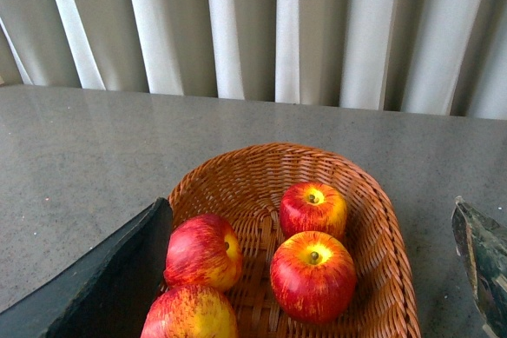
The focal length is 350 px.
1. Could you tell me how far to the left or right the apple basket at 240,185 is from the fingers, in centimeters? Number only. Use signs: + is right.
-5.5
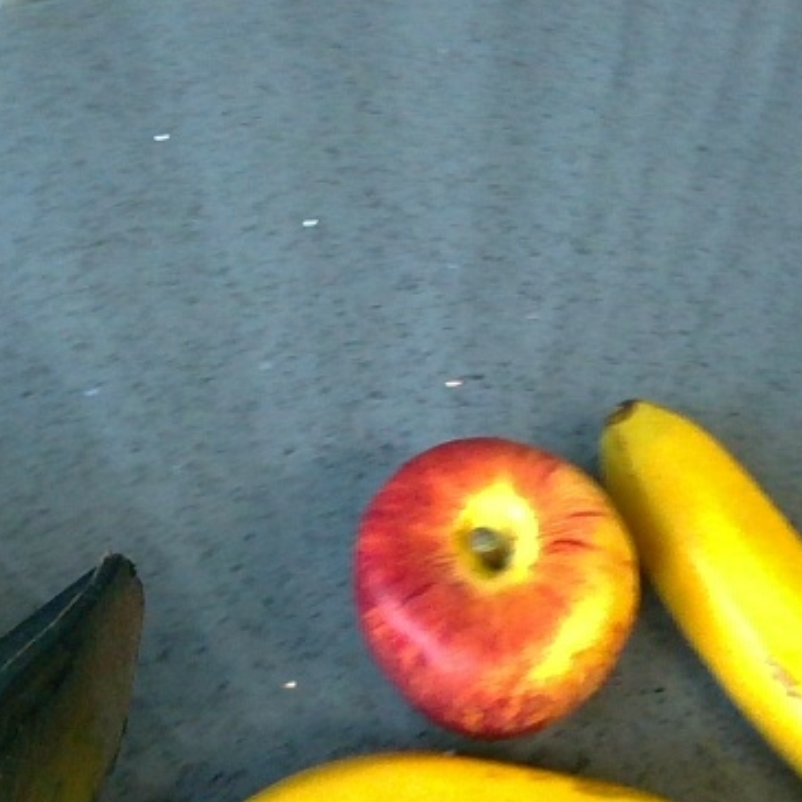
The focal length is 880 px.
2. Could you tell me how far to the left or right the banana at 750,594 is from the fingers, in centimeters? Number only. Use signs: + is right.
7.7
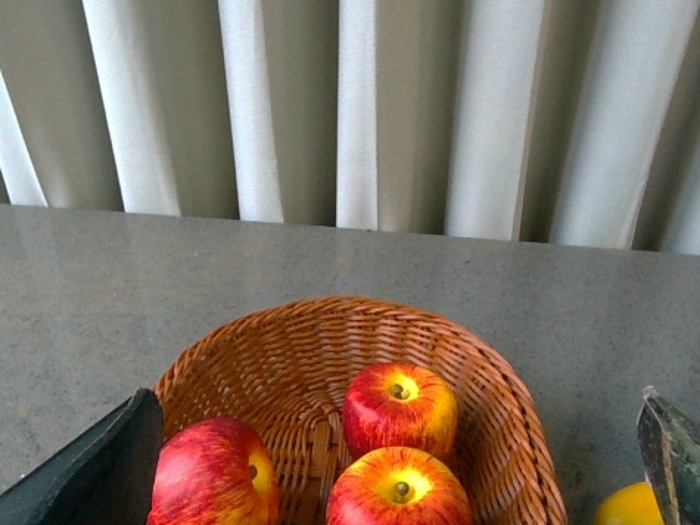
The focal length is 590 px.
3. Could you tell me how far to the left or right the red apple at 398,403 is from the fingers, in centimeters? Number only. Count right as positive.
2.4
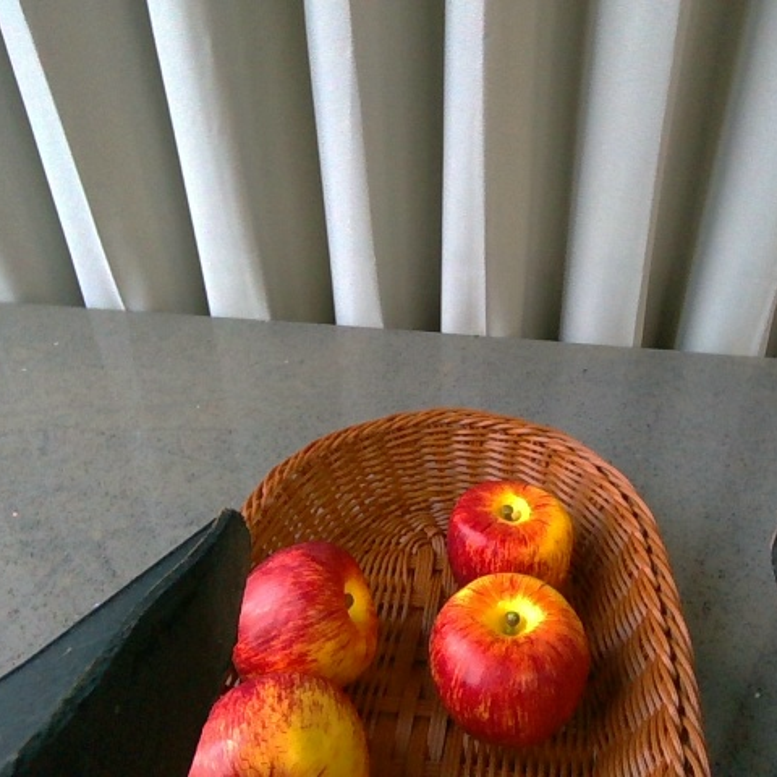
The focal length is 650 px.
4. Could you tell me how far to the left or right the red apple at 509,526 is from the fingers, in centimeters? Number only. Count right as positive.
2.5
